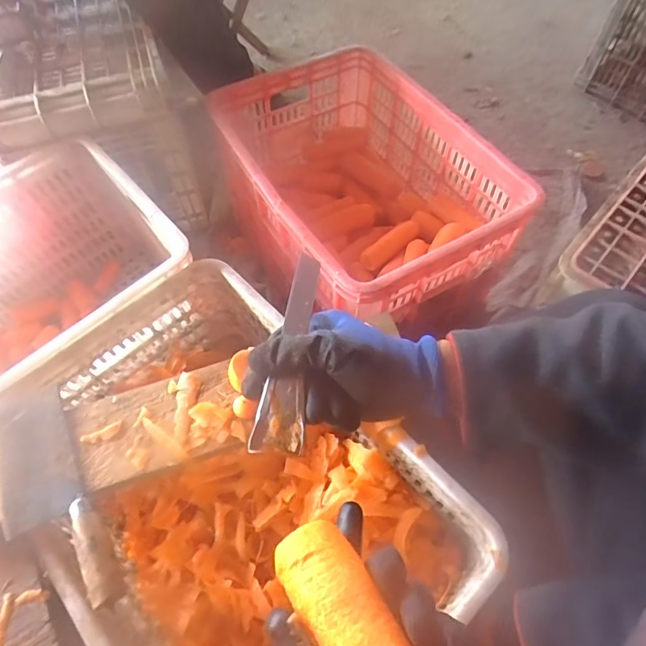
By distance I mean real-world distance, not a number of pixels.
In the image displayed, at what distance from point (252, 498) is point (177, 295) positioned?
28.9cm

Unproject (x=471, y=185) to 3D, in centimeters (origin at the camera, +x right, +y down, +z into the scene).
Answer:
(25.4, -23.5, 79.7)

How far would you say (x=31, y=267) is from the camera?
2.810ft

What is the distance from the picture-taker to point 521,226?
0.682 meters

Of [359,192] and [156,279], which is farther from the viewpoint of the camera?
[359,192]

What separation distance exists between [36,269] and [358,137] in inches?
27.02

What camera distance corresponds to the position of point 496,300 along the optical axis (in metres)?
0.912

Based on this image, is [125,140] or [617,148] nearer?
[125,140]

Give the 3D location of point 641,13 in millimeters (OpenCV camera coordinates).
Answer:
(752, -732, 1101)

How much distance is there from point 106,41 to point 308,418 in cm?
82.0

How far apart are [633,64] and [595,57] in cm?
9.9

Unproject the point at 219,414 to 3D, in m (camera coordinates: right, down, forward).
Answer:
(-0.112, 0.099, 0.503)

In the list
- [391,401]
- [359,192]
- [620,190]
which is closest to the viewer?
[391,401]

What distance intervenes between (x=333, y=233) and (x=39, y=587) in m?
0.711

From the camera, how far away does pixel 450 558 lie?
550mm

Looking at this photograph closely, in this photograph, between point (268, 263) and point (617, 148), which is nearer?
point (268, 263)

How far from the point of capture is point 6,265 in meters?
0.819

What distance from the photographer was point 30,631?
42.8cm

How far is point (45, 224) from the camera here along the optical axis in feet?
2.689

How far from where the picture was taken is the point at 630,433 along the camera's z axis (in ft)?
1.088

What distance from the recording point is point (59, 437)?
49.5 centimetres

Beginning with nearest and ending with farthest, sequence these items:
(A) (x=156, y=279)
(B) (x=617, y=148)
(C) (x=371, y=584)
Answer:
(C) (x=371, y=584) < (A) (x=156, y=279) < (B) (x=617, y=148)
